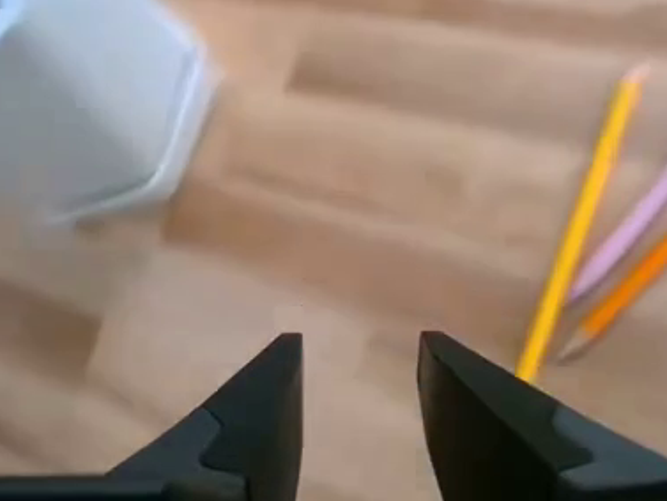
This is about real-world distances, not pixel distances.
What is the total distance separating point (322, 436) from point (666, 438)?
13.9 centimetres

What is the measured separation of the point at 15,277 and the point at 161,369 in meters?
0.108

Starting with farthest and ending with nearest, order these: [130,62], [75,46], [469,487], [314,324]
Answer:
[314,324] → [130,62] → [75,46] → [469,487]

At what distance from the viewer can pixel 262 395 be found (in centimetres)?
7.6

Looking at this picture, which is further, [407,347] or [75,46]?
[407,347]

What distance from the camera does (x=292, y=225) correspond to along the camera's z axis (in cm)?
27.6

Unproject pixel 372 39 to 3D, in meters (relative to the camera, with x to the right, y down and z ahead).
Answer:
(0.018, -0.101, 0.277)

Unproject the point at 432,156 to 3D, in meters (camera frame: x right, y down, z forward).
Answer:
(0.045, -0.042, 0.263)

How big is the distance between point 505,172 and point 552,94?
0.039 meters

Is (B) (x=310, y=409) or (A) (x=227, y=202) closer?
(B) (x=310, y=409)

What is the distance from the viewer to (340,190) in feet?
0.893

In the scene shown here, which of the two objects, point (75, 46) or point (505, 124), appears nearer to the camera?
point (75, 46)

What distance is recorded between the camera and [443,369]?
3.53 inches

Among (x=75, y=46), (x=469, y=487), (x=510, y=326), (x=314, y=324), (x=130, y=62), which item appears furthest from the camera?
(x=314, y=324)

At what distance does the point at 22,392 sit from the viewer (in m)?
0.305

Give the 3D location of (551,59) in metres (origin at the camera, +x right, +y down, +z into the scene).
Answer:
(0.095, -0.083, 0.254)

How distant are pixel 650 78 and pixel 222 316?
21.6 centimetres

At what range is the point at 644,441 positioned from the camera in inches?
8.97

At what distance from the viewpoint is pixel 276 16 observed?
0.292 m

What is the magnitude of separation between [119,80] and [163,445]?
18.6cm

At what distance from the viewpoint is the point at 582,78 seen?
250mm

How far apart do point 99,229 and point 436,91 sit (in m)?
0.188

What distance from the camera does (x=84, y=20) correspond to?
0.188 m
